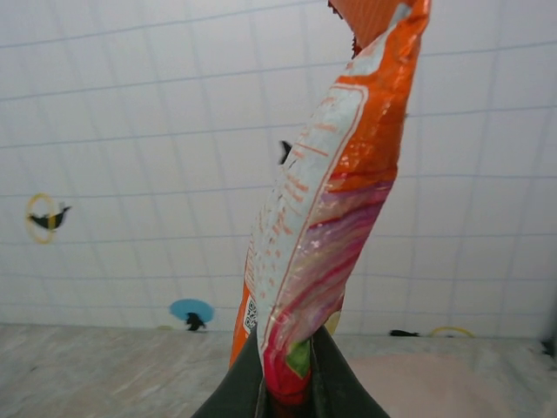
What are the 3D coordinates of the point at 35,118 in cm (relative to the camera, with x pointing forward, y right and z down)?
(51.8, -38.0, -14.0)

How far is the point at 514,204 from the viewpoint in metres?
0.47

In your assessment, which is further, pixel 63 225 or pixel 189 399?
pixel 63 225

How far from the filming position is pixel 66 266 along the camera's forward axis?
25.51 inches

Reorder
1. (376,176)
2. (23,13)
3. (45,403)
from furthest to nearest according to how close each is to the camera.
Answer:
(45,403) → (23,13) → (376,176)

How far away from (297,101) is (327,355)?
0.42 meters

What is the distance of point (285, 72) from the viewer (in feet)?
1.45

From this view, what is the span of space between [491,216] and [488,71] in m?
0.20

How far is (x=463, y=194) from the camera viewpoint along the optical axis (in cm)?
47.9

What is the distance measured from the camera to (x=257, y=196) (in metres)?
0.53

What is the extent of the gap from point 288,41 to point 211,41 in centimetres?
10.1

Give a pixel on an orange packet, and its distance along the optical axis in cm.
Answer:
[331,200], 6.3 cm

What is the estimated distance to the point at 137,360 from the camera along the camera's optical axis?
0.59 meters

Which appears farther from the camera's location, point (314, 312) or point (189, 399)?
point (189, 399)

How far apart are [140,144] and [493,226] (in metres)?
0.54

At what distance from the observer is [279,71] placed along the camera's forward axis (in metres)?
0.44

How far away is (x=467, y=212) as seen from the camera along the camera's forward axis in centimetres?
49.0

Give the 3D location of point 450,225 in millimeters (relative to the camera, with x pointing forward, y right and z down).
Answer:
(503, 250, 24)
